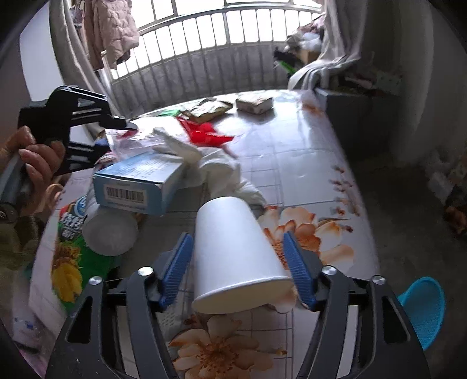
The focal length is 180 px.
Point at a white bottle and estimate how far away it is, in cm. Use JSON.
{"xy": [111, 230], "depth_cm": 14.9}
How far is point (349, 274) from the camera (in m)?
0.141
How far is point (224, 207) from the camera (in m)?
0.145
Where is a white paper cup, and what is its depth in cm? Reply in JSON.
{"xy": [233, 254], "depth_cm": 10.1}
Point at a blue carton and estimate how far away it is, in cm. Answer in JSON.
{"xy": [140, 181], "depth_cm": 13.4}
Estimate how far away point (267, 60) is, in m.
1.520
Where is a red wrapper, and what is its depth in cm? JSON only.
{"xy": [204, 134], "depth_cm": 27.4}
